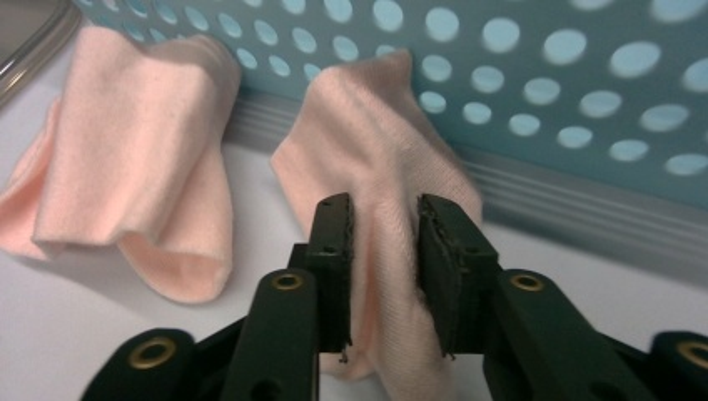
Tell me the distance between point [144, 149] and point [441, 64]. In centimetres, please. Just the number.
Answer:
9.9
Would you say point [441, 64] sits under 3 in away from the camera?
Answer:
No.
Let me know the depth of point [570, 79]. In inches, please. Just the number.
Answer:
3.7
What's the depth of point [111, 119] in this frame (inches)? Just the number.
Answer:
4.8
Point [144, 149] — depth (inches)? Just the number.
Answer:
4.7
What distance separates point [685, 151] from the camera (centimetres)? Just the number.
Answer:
10.0
